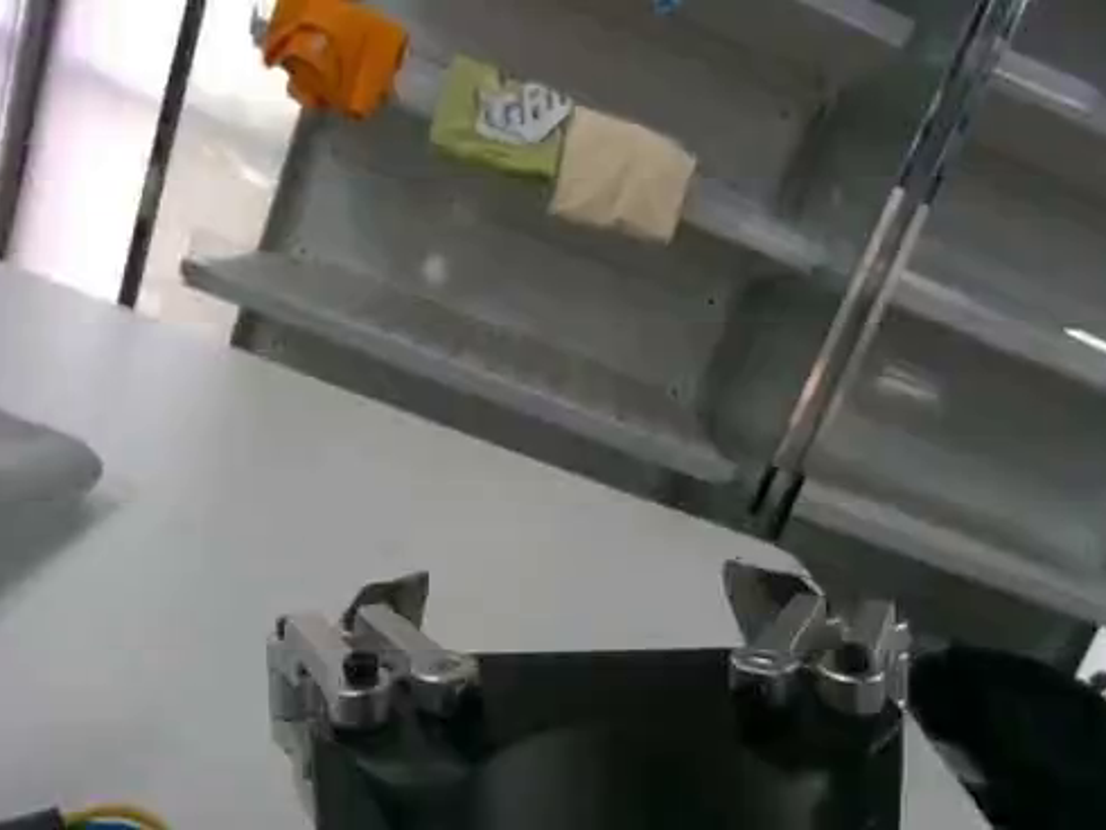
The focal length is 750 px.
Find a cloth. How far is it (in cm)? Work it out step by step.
Location: (337, 43)
Edges: (264, 38), (396, 71)
Size in pixels = sqrt((396 - 264)^2 + (71 - 38)^2) = 136 px
Real size ≈ 19.1 cm
Depth = focal length * real size / size in pixels = 750 * 19.1 / 136 = 105.3 cm
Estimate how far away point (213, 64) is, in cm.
114.5
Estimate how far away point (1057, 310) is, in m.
1.506
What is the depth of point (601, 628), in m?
0.400
